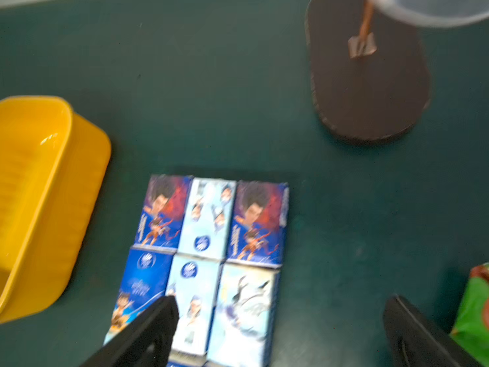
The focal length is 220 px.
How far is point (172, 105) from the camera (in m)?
0.322
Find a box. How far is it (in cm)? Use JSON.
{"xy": [14, 204], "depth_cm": 31.1}
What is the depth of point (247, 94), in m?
0.302
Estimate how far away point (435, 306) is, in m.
0.196
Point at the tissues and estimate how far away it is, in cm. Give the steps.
Pixel: (212, 252)
Edges: (184, 213), (230, 221)
Size in pixels = √((230 - 184)² + (221 - 213)²) = 47 px
Physical size ≈ 5.3 cm
Distance = focal length · physical size / size in pixels = 220 · 5.3 / 47 = 24.8 cm
